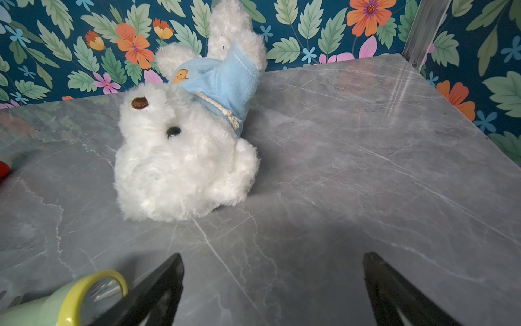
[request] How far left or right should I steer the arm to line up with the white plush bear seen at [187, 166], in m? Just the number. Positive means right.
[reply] -0.066
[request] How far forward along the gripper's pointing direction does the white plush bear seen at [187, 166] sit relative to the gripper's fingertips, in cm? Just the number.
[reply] 6.5
